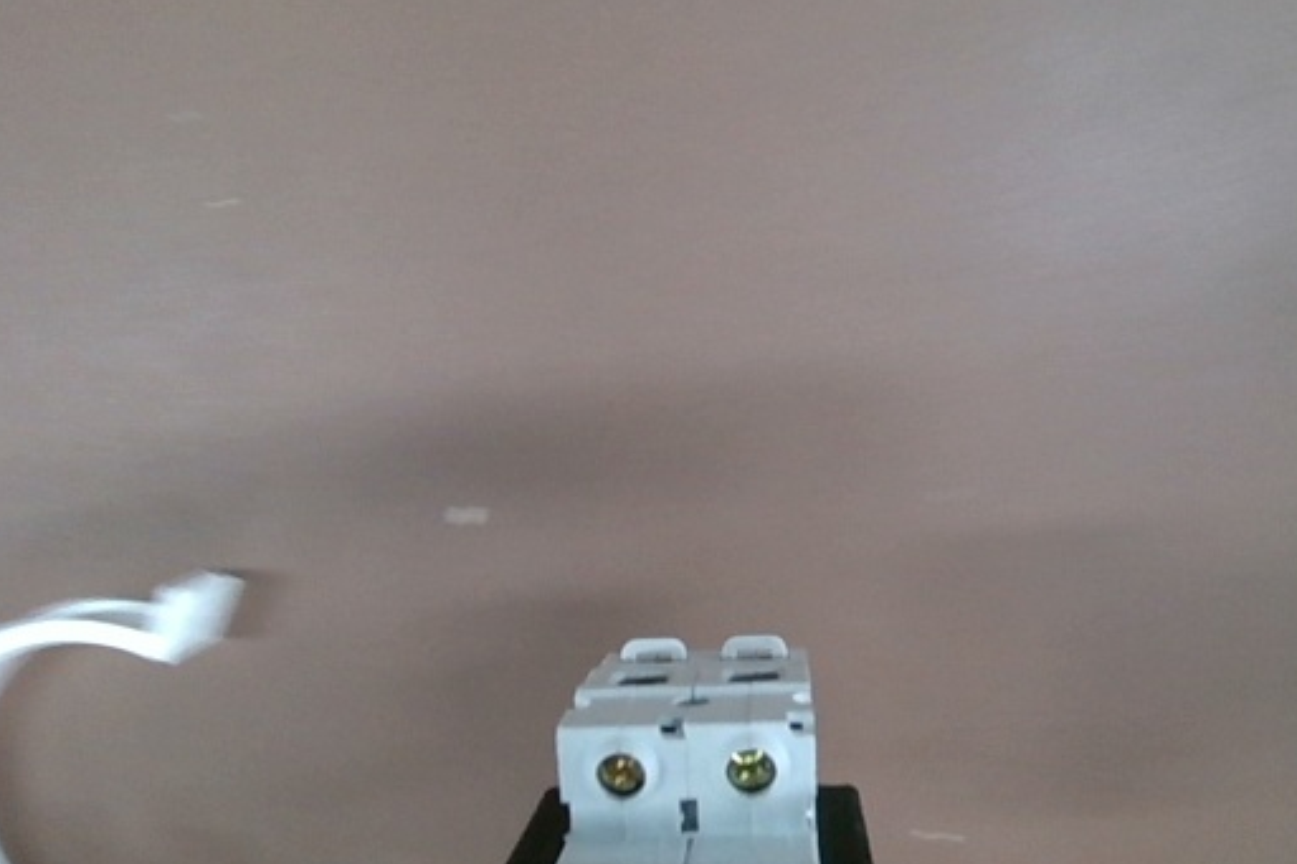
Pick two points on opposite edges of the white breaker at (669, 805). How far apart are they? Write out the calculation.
True span ≈ 3.4 cm
Opposite edges: (568, 804), (814, 808)
Span in pixels = √((814 − 568)² + (808 − 804)²) = 246 px
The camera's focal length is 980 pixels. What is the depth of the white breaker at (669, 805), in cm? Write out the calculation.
Distance = focal length × true span / span in pixels = 980 × 3.4 / 246 = 13.5 cm
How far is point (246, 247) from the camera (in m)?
0.257
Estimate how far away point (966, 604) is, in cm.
26.1
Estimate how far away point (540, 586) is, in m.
0.268
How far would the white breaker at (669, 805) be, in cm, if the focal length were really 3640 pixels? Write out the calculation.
Distance = focal length × true span / span in pixels = 3640 × 3.4 / 246 = 50.3 cm
